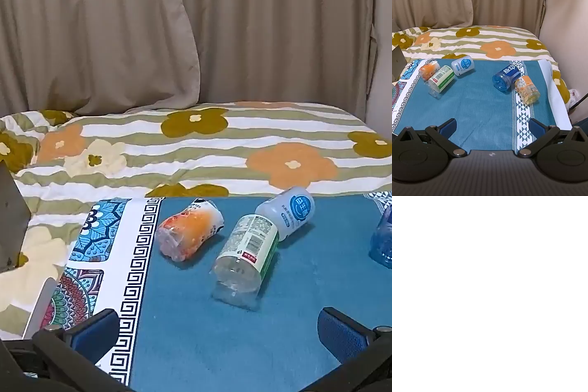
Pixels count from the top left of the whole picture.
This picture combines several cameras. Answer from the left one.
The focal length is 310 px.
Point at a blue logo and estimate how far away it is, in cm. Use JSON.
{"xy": [300, 207], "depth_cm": 41.1}
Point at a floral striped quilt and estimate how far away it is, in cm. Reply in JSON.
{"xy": [183, 147], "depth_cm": 99.9}
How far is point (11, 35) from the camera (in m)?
0.966
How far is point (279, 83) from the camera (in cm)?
135.4
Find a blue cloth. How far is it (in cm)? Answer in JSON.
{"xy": [224, 346], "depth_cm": 32.4}
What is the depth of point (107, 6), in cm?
96.2
